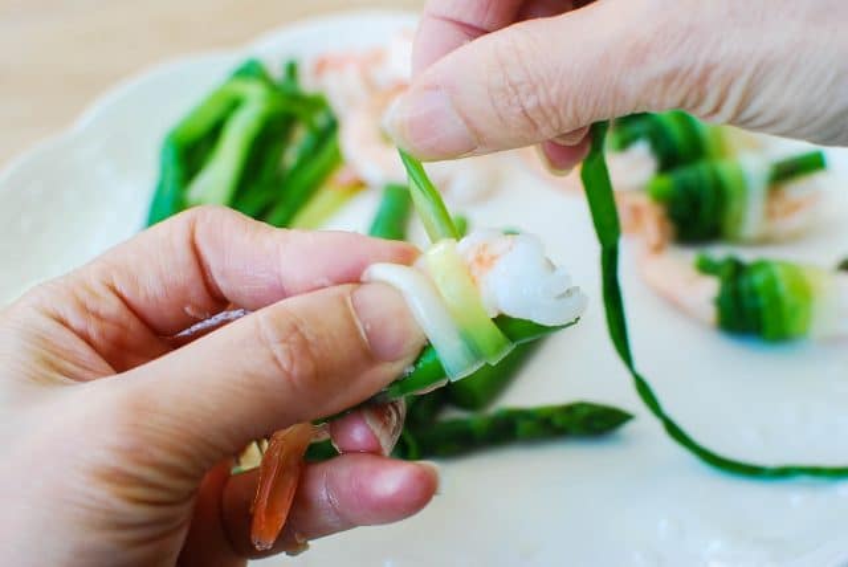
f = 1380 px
> What is the length of the tied shrimp bundle at column 460, row 347 at its widest or tallest, whichever is longer? Answer in a sentence.
I'd guess 8.8 centimeters.
> Give your best guess for how wide the shrimp at column 722, row 207 is. Answer in a sentence.
I'd estimate 2.5 centimeters.
> If I'm looking through this camera, how far away is the tied shrimp bundle at column 460, row 347? Tell me briefly.
About 29.4 centimeters.
> Give me the depth of the shrimp at column 722, row 207. Answer in a sentence.
It's 44.9 centimeters away.
> How far do you reckon the tied shrimp bundle at column 460, row 347 is from the shrimp at column 722, row 207? Tell me briefly.
approx 18.3 centimeters
